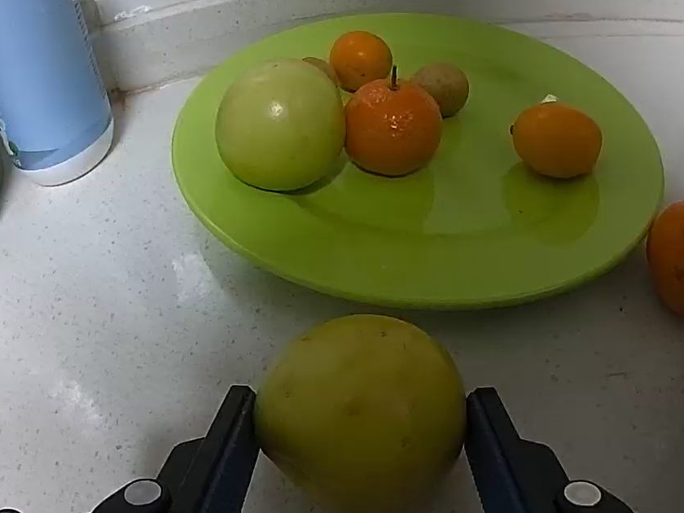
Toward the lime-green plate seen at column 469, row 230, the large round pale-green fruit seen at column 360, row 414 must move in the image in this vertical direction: up.
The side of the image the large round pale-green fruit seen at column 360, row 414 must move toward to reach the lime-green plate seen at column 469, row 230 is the right.
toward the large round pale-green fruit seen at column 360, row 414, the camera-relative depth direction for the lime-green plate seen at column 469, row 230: closer
